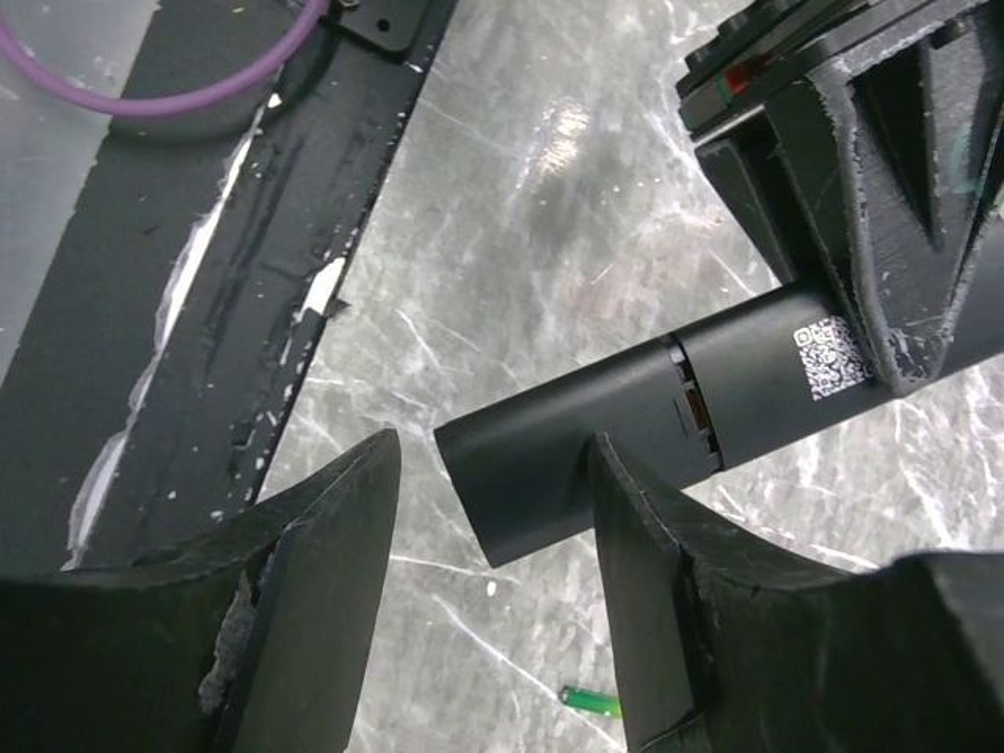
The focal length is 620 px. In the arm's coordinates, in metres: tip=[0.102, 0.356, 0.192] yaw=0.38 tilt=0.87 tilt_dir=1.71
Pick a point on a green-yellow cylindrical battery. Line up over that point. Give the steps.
Green-yellow cylindrical battery: at (573, 697)
Spot straight below the gripper: (491, 449)
Error right in the picture: about 0.089 m
Error up in the picture: about -0.177 m
Picture right, in the arm's axes = (cos(yaw), sin(yaw)) = (cos(0.38), sin(0.38)) = (0.929, 0.371)
Picture up, in the arm's axes = (-sin(yaw), cos(yaw)) = (-0.371, 0.929)
Move = error right * picture right + error up * picture up = 0.089 * (0.929, 0.371) + (-0.177) * (-0.371, 0.929) = (0.148, -0.131) m
New position = tip + move = (0.102, 0.356) + (0.148, -0.131) = (0.250, 0.225) m
Length of the move = sqrt(0.148^2 + (-0.131)^2) = 0.198 m
Already lined up (within 0.02 m)? 0.198 >= 0.02, so no
